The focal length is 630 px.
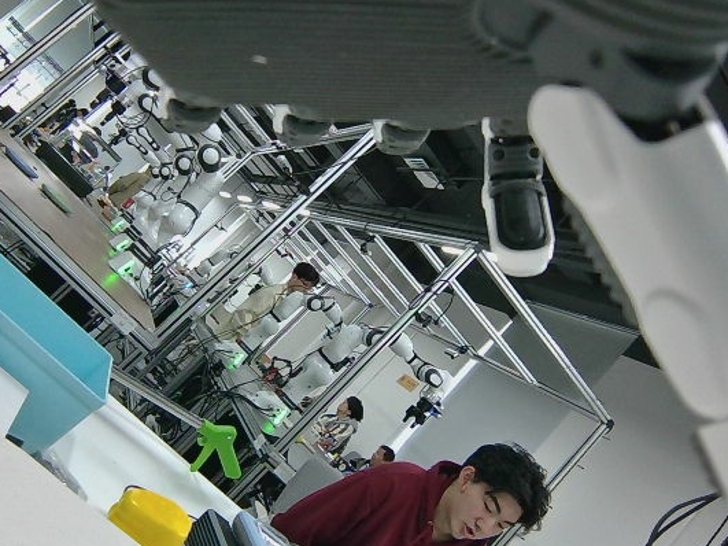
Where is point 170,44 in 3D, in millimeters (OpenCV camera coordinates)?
(-33, -39, 108)

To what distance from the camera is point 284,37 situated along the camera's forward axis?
0.106 meters

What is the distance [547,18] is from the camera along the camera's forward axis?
79mm

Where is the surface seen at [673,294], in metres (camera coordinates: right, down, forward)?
(0.043, 0.003, 0.090)

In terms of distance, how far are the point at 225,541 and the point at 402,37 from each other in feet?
2.808

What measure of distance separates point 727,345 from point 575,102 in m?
0.039

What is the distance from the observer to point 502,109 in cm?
9.9

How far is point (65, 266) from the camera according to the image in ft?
6.833

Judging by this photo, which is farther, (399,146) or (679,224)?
(399,146)

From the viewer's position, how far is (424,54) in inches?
3.62

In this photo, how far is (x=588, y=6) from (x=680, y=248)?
0.035 meters

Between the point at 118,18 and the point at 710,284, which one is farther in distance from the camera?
the point at 118,18

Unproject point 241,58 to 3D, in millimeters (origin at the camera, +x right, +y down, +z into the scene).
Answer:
(-21, -36, 106)

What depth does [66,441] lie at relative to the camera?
842mm

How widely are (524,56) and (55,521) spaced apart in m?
0.498

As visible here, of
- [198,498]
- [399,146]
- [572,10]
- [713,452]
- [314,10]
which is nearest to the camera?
[572,10]

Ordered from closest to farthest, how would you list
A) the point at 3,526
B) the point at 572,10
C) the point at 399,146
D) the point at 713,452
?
the point at 572,10 → the point at 713,452 → the point at 399,146 → the point at 3,526

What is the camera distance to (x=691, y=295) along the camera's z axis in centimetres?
8.9

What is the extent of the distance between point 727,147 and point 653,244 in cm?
1.6

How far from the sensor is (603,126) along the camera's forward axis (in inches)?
3.51

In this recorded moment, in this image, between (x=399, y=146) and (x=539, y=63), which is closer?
(x=539, y=63)

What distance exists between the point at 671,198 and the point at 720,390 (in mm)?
32

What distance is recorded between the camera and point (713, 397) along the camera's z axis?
0.102m
